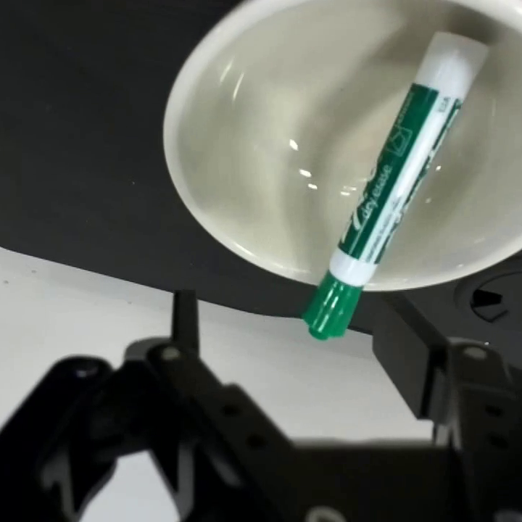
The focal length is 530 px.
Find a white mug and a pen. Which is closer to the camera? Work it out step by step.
White mug: at (257, 159), depth ≈ 21.2 cm
Pen: at (391, 178), depth ≈ 18.1 cm
Comparison: 18.1 < 21.2
Closer to the camera: pen
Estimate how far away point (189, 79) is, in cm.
15.4
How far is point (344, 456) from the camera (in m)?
0.093
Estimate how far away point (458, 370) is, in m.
0.114
